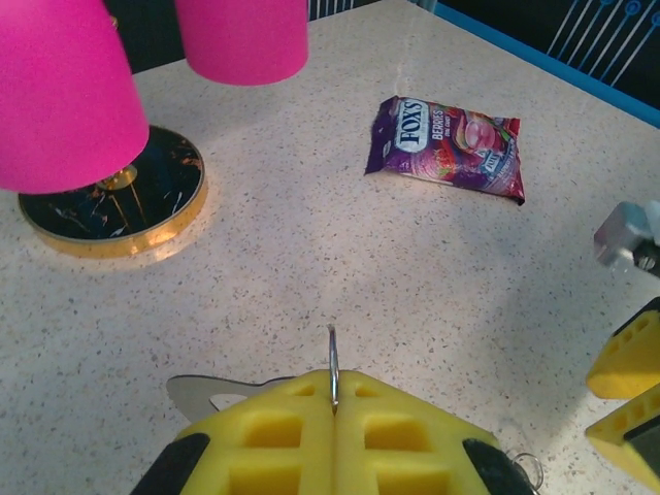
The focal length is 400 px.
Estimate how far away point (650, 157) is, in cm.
48.3
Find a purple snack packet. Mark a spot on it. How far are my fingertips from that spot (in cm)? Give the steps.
Where the fingertips would meet: pixel (335, 394), depth: about 9.3 cm
Purple snack packet: pixel (455, 146), depth: about 41.1 cm
Ahead = object depth - fingertip depth = 41.1 - 9.3 = 31.8 cm
Right of the fingertips: about 12.7 cm
Down from the fingertips: about -13.7 cm
Distance = sqrt(ahead^2 + right^2 + down^2) = sqrt(31.8^2 + 12.7^2 + (-13.7)^2) = 36.9 cm
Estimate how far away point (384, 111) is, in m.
0.475
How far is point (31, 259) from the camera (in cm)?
32.2
